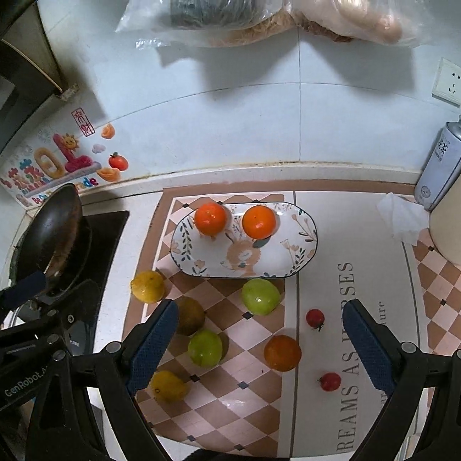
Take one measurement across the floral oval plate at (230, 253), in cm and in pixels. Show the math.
Physical span ≈ 27.9 cm
Opposite edges: (171, 241), (317, 239)
Span in the image = √((317 − 171)² + (241 − 239)²) = 146 px
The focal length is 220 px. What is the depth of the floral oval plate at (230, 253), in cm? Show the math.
Distance = focal length × physical span ÷ span in the image = 220 × 27.9 ÷ 146 = 42.0 cm
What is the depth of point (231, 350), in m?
0.325
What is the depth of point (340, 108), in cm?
33.0
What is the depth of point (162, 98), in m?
0.314
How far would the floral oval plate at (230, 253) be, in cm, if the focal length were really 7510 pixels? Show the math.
Distance = focal length × physical span ÷ span in the image = 7510 × 27.9 ÷ 146 = 1435.1 cm
